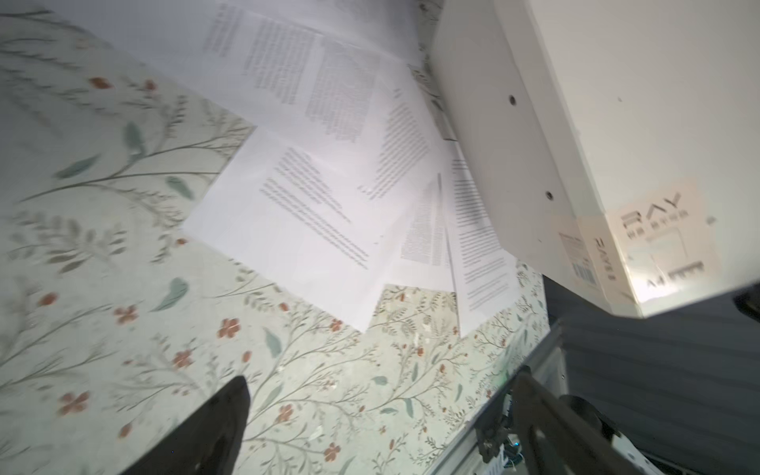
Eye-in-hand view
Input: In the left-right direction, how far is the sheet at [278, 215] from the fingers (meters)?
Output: 0.095 m left
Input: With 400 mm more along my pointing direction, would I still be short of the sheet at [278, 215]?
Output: no
